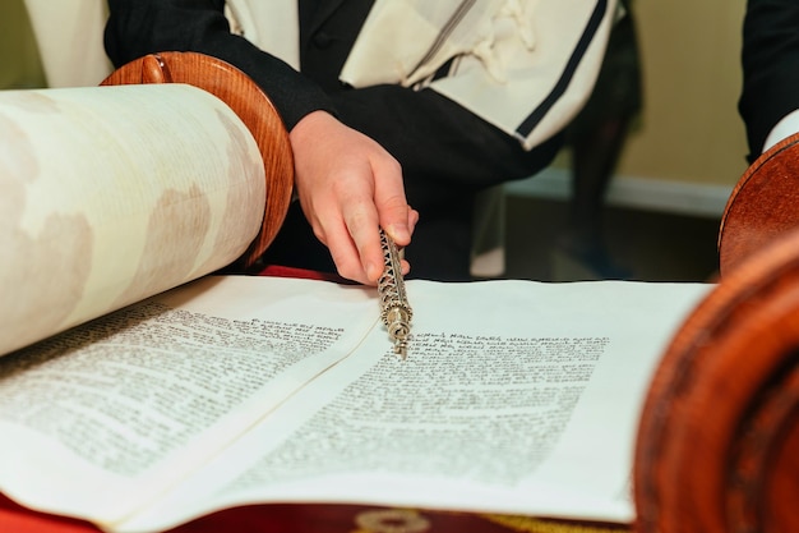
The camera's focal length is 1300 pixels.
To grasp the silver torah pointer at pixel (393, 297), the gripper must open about 2 cm.
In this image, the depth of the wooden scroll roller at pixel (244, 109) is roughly 122 cm.
